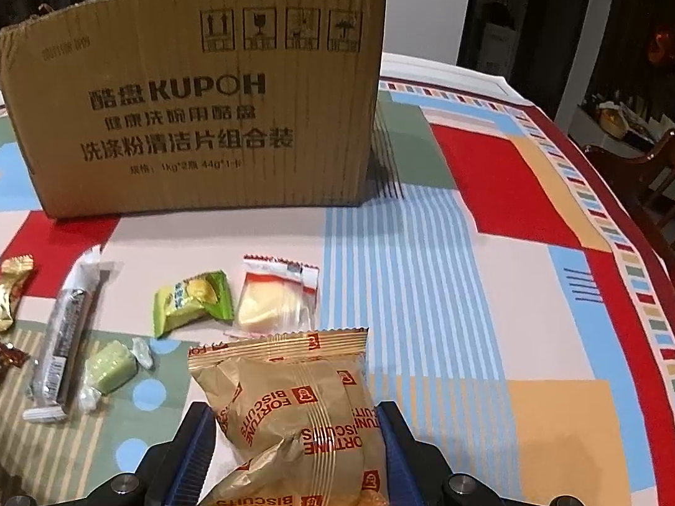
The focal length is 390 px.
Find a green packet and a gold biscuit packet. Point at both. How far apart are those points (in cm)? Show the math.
Green packet: pixel (205, 295), depth ≈ 19.0 cm
Gold biscuit packet: pixel (292, 401), depth ≈ 10.1 cm
Difference across the image ≈ 5.4 cm
Depth difference = 19.0 - 10.1 = 8.9 cm
Total distance = sqrt(difference across the image^2 + depth difference^2) = sqrt(5.4^2 + 8.9^2) = 10.4 cm
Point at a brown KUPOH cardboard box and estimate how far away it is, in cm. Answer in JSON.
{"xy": [232, 90], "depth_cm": 18.2}
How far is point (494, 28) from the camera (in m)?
2.26
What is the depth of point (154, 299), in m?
0.20
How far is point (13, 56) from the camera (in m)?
0.14
